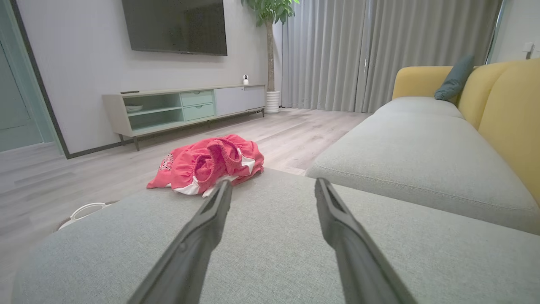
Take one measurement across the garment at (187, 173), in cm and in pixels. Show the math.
Actual size ≈ 27.8 cm
Endpoints: (146, 187), (259, 150)
Size in pixels = √((259 − 146)² + (187 − 150)²) = 119 px
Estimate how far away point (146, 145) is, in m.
2.076
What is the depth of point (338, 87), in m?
3.632
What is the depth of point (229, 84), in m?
3.045
